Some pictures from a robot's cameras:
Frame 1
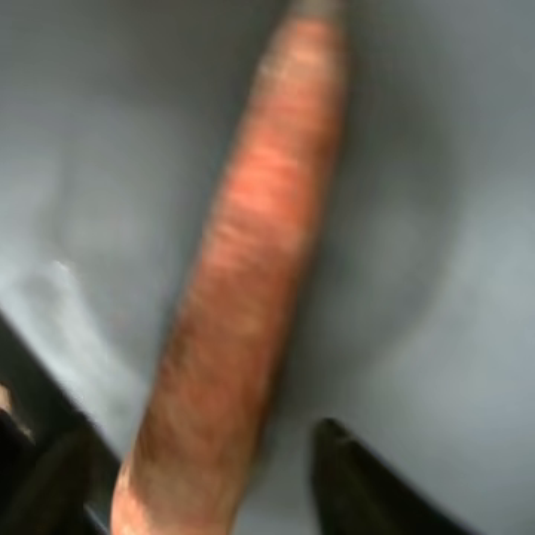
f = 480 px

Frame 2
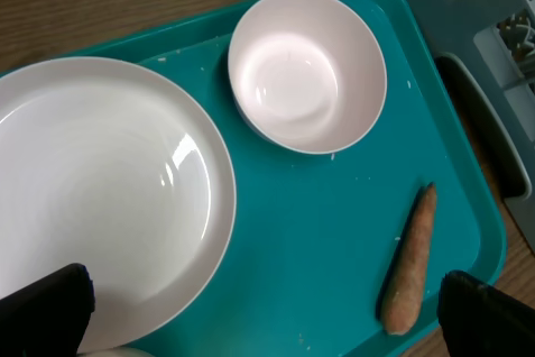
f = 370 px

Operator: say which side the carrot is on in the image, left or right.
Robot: Right.
